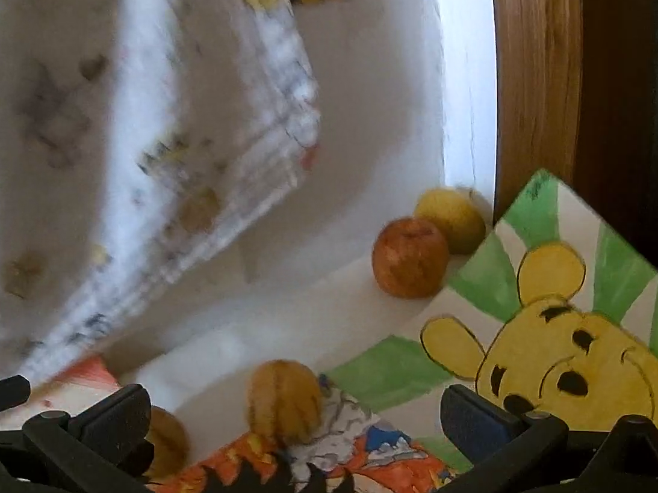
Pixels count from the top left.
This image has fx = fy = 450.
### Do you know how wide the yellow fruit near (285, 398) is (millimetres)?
Just about 44 mm.

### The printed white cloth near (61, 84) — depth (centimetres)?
22.3 cm, roughly.

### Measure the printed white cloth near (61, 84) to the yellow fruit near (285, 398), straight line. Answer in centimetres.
They're about 23.0 cm apart.

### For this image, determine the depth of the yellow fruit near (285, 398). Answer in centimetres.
I'd estimate 25.6 cm.

